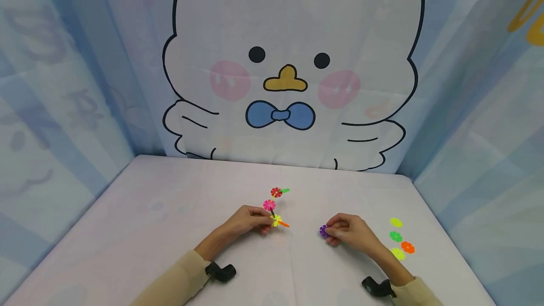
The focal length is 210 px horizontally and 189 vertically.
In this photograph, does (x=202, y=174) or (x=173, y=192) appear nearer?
(x=173, y=192)

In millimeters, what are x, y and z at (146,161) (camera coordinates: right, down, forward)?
(-421, 25, 697)

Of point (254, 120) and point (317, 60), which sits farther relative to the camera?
point (254, 120)

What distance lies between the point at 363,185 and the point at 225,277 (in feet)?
1.727

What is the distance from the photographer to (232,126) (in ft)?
2.177

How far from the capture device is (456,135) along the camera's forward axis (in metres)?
0.554

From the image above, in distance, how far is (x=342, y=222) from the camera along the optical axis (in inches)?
21.16

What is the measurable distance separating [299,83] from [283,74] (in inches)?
2.11

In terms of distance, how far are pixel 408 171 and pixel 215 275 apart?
738 millimetres

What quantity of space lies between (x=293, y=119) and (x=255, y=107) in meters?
0.127

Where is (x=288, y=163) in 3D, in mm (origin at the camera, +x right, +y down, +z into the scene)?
(67, 37, 766)

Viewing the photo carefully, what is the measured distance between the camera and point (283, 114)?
0.648 m

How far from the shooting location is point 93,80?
1.742 ft

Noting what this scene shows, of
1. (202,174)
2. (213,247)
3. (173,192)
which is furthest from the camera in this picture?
(202,174)

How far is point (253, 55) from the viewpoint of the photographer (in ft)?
1.687

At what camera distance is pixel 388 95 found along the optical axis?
573 mm

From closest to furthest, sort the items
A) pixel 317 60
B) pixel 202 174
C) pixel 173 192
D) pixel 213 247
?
pixel 213 247 < pixel 317 60 < pixel 173 192 < pixel 202 174

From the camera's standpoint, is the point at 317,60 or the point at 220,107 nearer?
the point at 317,60

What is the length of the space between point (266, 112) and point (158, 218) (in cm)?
44.4

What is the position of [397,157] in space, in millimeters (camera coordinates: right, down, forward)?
(441, 10, 713)

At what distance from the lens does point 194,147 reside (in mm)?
739

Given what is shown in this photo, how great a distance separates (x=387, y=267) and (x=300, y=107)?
0.487 metres

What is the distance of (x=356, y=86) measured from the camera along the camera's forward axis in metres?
0.563
